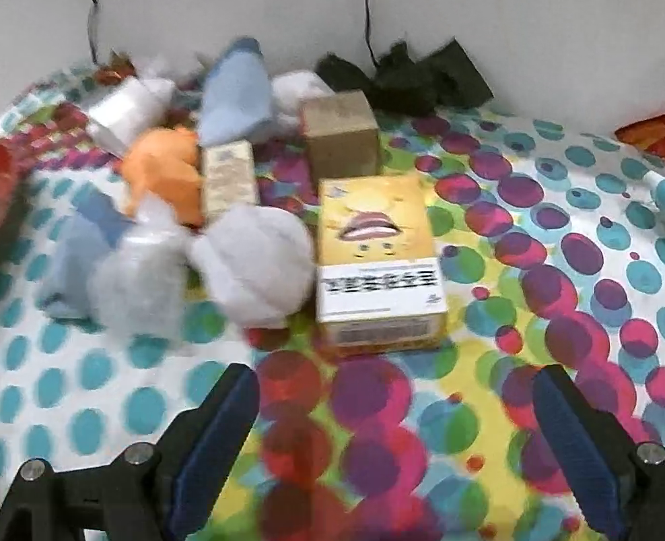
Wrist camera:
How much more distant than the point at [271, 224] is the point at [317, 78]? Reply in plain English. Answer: I'd say 90 mm.
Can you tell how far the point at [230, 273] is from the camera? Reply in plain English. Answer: 171 mm or so.
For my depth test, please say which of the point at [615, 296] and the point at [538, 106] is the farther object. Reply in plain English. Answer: My answer is the point at [538, 106].
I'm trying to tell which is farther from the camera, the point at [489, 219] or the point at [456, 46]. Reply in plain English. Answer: The point at [456, 46], I'd say.
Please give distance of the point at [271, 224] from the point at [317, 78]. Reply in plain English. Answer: They're about 144 mm apart.
